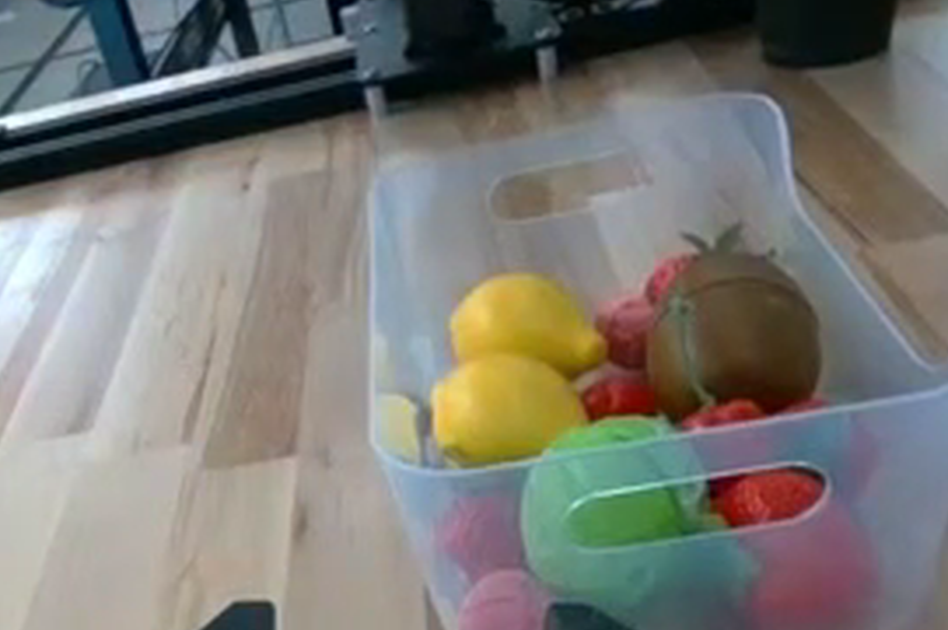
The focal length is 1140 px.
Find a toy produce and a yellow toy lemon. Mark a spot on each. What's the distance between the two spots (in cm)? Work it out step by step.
Toy produce: pixel (501, 404), depth ≈ 34.3 cm
Yellow toy lemon: pixel (515, 316), depth ≈ 37.3 cm
Offset across the image ≈ 3.2 cm
Depth offset = 37.3 - 34.3 = 3.0 cm
Distance = sqrt(offset across the image^2 + depth offset^2) = sqrt(3.2^2 + 3.0^2) = 4.4 cm
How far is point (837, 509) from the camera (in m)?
0.249
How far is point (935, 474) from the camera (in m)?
0.243
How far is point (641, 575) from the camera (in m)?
0.265
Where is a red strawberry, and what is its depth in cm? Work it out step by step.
Position in the image: (764, 495)
Edge pixels: (714, 504), (825, 489)
Apparent size = sqrt((825 - 714)^2 + (504 - 489)^2) = 112 px
Actual size ≈ 2.5 cm
Depth = focal length * actual size / apparent size = 1140 * 2.5 / 112 = 25.4 cm
